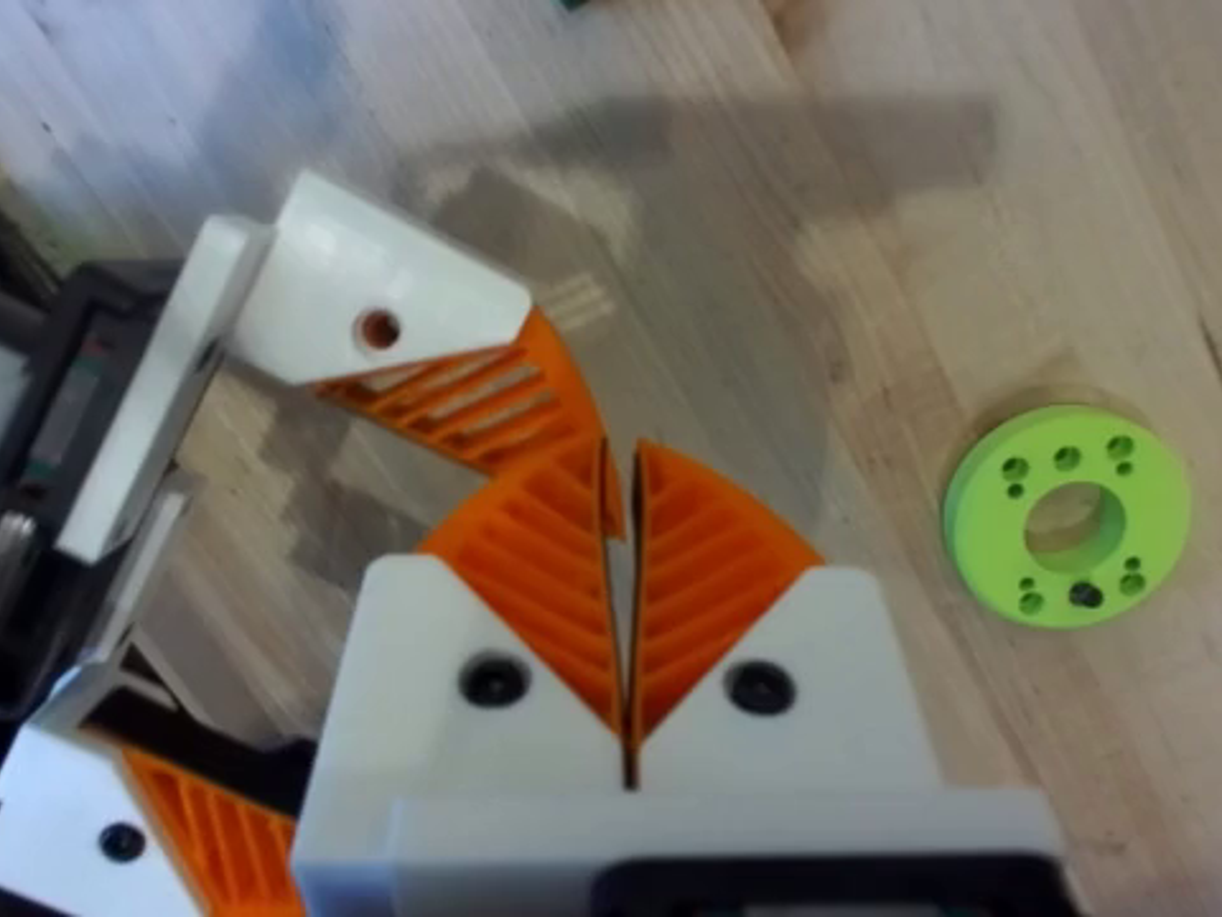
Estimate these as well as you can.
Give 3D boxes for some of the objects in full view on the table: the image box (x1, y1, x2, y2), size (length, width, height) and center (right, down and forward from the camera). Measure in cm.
1. green plastic ring: [942, 405, 1191, 629]; [8.8, 8.8, 2.1]; [17.3, 2.1, 36.4] cm

